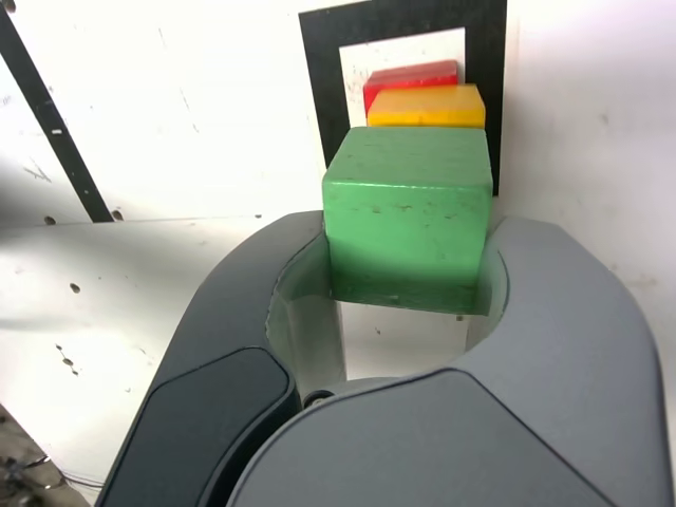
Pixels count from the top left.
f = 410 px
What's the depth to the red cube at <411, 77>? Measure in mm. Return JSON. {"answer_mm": 182}
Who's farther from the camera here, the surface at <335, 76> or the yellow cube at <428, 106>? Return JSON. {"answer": "surface at <335, 76>"}
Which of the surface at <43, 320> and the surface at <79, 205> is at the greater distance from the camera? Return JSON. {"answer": "surface at <43, 320>"}
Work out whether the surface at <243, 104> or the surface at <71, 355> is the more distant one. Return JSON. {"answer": "surface at <71, 355>"}
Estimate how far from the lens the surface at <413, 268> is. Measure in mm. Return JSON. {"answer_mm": 104}
